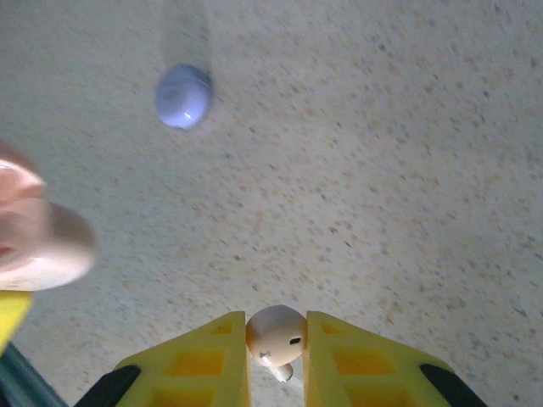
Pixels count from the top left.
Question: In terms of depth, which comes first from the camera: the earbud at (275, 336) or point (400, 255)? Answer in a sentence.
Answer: Comparing the earbud at (275, 336) with point (400, 255), the nearer to the camera is the earbud at (275, 336).

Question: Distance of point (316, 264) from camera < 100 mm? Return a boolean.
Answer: false

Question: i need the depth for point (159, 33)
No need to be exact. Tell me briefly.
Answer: The camera sees point (159, 33) at a depth of 302 mm.

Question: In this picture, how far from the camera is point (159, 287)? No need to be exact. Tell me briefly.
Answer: The scene depth at point (159, 287) is 261 mm.

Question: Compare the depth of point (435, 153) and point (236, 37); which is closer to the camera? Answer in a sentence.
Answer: Of point (435, 153) and point (236, 37), the one in front from the camera's view is point (435, 153).

